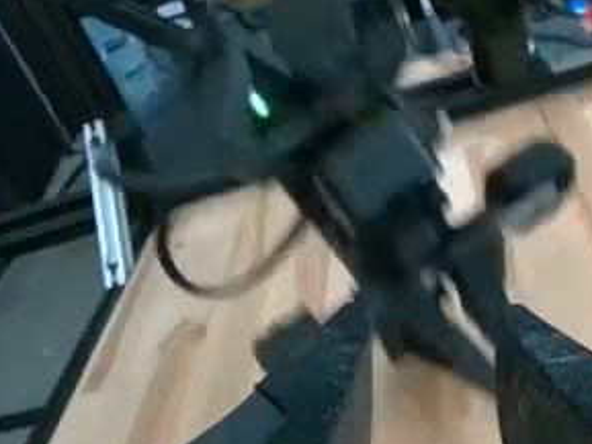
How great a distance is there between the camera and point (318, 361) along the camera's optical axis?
8.3cm

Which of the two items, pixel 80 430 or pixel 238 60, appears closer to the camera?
pixel 238 60

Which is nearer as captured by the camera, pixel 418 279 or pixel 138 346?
pixel 418 279

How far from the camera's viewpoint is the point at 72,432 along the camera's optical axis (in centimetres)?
44.9

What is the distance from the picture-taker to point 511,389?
3.61 inches

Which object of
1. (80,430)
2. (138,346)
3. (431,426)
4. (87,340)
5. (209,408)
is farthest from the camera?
(87,340)

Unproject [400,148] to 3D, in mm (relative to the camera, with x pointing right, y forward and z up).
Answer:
(46, 290, 32)

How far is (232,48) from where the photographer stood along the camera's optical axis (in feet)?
1.059

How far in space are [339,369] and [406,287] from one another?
22.8 cm

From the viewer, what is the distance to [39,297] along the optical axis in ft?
9.097

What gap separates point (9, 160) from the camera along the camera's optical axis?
321.7 cm

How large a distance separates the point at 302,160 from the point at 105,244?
1.071ft

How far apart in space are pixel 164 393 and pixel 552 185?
0.276 meters

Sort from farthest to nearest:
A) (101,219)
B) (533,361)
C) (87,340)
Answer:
(101,219)
(87,340)
(533,361)

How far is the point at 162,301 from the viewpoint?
0.541 m

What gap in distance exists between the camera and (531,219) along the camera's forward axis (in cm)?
34.3

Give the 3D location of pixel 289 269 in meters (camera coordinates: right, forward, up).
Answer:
(-0.003, 0.508, -0.036)

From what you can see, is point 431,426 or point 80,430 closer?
point 431,426

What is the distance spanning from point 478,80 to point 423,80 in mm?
57

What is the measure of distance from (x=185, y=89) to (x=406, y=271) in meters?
0.138

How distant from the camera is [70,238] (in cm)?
72.5

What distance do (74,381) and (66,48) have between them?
0.949ft

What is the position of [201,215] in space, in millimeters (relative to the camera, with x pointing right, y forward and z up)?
(-86, 648, 6)
